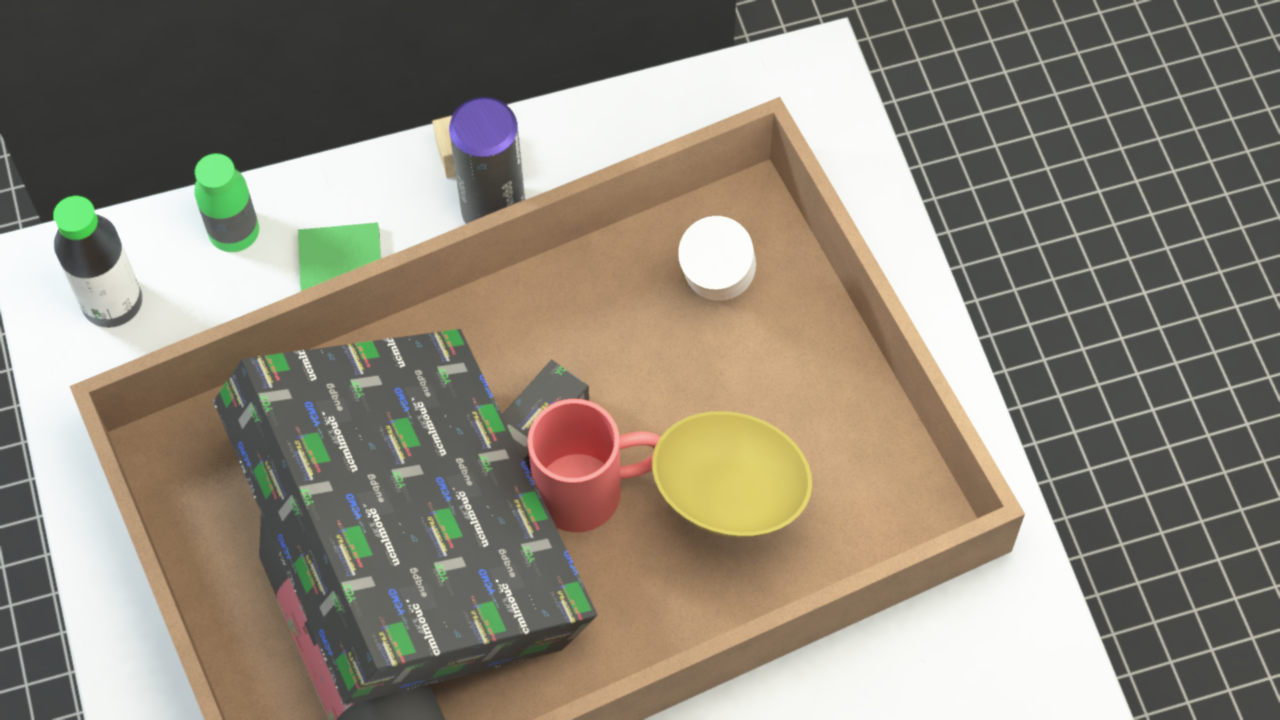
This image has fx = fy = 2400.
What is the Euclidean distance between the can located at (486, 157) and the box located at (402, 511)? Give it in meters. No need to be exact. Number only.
0.3
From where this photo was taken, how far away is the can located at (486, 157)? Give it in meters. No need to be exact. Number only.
1.8
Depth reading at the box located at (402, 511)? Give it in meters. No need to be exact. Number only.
1.7
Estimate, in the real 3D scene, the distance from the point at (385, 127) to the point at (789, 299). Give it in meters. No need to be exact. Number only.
0.8
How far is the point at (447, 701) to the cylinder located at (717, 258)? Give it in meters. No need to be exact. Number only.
0.4
